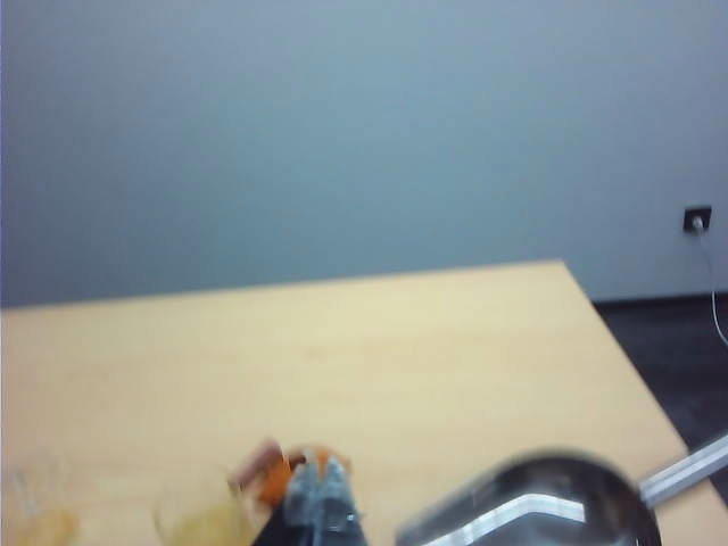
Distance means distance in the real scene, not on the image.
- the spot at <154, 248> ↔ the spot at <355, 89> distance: 0.92 m
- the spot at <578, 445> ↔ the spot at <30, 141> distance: 1.95 m
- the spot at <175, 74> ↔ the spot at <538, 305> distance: 1.43 m
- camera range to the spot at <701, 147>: 1.73 m
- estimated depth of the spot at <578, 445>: 0.44 m
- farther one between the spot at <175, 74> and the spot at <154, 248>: the spot at <154, 248>
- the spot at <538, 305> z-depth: 0.66 m
